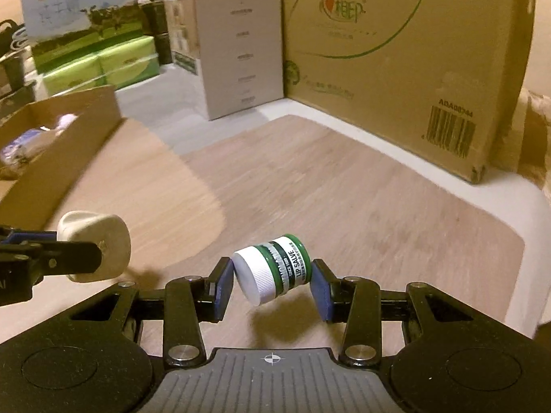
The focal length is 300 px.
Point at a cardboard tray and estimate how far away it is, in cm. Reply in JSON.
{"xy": [29, 200], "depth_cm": 23.6}
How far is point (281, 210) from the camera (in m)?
0.269
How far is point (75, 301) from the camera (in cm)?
19.6
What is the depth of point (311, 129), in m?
0.380
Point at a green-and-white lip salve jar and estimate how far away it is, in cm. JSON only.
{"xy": [269, 270], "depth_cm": 12.5}
